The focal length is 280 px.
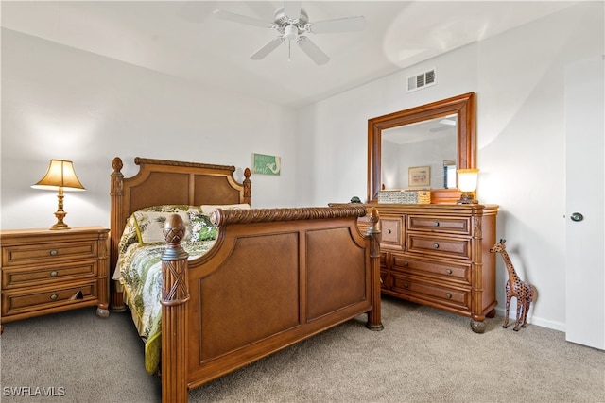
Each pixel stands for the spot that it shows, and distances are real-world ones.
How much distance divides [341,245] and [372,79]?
2580 millimetres

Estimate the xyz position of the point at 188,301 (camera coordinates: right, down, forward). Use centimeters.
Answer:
(-56, 49, 138)

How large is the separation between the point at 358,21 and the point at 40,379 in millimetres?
3123

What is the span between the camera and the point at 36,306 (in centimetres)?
237

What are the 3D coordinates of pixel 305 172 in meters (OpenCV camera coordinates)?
(0.06, -0.49, 4.69)

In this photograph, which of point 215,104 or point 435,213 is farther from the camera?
point 215,104

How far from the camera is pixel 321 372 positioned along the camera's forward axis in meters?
1.75

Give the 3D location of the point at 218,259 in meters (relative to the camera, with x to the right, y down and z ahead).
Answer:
(-0.45, 0.31, 1.52)

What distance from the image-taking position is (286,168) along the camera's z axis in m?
4.68

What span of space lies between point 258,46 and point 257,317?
8.63 ft

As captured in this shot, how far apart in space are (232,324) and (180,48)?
2.80 metres

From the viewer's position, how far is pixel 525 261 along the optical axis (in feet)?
8.32

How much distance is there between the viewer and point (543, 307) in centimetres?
244

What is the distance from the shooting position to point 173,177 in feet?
11.2

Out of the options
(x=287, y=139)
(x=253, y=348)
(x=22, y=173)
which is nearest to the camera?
(x=253, y=348)

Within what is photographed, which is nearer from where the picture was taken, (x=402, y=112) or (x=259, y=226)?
(x=259, y=226)

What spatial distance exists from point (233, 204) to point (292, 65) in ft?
6.37

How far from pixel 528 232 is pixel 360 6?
246cm

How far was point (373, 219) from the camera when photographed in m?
2.37

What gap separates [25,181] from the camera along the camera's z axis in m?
2.66

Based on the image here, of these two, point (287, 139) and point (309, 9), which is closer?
point (309, 9)

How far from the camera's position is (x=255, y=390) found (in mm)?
1585

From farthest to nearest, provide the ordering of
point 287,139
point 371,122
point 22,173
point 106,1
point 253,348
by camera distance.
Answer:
point 287,139 → point 371,122 → point 22,173 → point 106,1 → point 253,348
